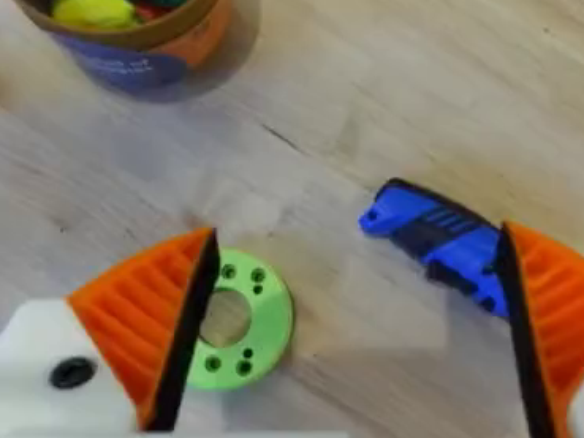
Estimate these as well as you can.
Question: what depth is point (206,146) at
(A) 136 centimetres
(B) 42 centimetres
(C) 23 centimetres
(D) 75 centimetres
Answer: B

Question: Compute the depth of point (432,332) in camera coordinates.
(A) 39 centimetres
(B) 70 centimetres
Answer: A

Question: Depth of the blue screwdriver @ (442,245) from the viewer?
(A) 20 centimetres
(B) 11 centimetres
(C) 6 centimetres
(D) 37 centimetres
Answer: D

